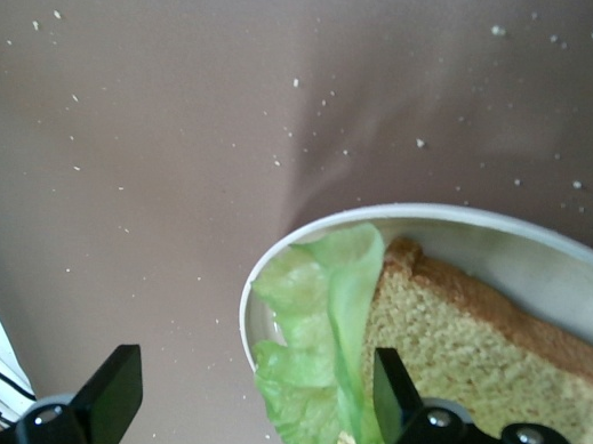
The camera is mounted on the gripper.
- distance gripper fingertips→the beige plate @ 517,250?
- roughly 10 cm
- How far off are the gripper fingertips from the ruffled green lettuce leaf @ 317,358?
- roughly 3 cm
